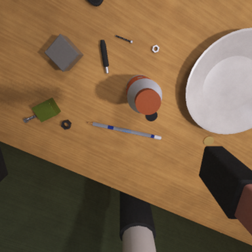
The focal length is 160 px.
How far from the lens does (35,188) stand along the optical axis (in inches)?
23.10

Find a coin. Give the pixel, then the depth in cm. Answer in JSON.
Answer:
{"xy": [151, 117], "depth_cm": 30.2}

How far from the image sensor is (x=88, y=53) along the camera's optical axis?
0.26m

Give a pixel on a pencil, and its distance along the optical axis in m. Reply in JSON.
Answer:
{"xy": [124, 130], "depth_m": 0.305}

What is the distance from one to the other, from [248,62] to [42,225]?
2.149ft

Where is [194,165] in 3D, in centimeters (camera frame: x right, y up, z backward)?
(14.3, -8.3, -34.8)

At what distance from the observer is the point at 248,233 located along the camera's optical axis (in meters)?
0.43

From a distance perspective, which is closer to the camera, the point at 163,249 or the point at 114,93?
the point at 114,93

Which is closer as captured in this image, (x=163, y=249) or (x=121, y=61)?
(x=121, y=61)

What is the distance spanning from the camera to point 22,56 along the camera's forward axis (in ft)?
0.84

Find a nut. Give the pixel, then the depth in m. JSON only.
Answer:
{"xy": [157, 48], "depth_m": 0.255}

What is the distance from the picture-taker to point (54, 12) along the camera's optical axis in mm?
236

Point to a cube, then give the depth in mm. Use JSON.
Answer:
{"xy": [63, 53], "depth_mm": 226}

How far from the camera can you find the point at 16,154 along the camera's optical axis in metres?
0.67

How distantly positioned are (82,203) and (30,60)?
0.56 metres

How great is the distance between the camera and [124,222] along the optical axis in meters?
0.40

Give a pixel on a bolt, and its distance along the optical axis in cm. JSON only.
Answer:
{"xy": [124, 38], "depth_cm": 25.0}

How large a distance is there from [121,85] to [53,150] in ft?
0.63

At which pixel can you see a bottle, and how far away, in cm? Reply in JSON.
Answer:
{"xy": [144, 97], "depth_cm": 18.8}

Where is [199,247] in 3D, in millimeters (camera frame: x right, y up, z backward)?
(335, -556, -759)

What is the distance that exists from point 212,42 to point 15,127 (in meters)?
0.37

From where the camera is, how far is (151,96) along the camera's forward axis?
0.618ft
